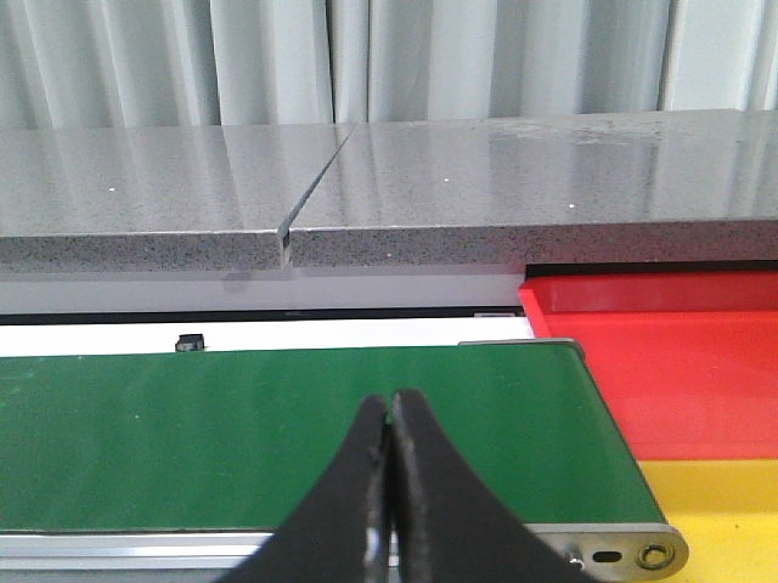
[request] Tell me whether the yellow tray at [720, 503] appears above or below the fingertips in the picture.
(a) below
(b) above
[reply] a
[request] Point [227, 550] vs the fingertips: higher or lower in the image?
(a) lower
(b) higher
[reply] a
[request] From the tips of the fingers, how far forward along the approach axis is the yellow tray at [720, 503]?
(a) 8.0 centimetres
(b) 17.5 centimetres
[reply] b
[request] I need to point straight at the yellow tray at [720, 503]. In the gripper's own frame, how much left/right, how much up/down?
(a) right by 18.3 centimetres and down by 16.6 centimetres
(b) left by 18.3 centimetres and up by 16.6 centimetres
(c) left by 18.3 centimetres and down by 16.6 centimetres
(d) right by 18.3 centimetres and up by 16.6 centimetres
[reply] a
